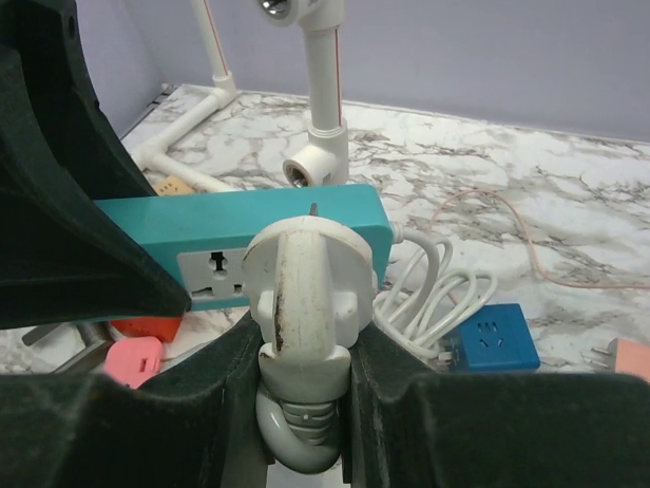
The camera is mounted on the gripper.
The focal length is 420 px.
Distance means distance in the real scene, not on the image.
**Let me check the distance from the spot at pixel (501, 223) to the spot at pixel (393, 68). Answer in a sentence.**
I'd say 302 mm.

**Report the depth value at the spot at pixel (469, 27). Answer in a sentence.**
It's about 547 mm away.

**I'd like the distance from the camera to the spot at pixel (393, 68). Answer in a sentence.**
The camera is 635 mm from the spot at pixel (393, 68).

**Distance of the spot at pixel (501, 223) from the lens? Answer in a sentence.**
It's about 494 mm away.

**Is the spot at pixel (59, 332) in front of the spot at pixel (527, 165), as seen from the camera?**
yes

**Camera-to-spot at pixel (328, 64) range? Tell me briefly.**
295 mm, roughly.

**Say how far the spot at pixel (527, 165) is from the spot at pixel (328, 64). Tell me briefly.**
Straight line: 370 mm.

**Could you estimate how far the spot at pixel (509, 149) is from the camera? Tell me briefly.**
574 mm from the camera.

